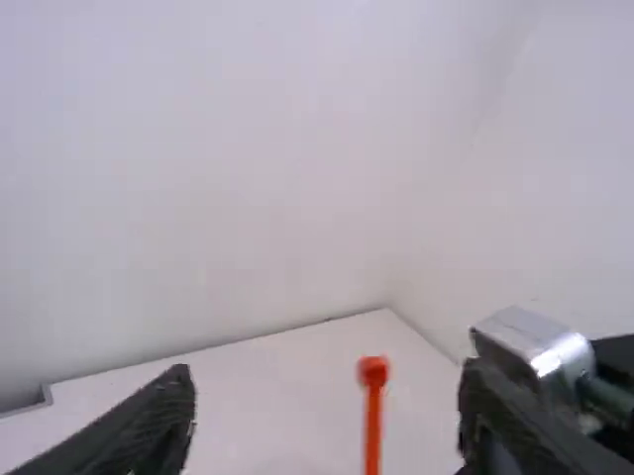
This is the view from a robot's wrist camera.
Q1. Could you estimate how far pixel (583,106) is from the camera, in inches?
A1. 28.7

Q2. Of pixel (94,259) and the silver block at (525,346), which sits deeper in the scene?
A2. pixel (94,259)

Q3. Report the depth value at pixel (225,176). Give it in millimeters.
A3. 518

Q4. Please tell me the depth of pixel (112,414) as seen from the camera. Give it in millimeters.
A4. 67

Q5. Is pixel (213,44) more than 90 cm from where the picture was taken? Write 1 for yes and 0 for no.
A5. 0

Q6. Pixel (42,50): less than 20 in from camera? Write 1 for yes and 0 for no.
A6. 1

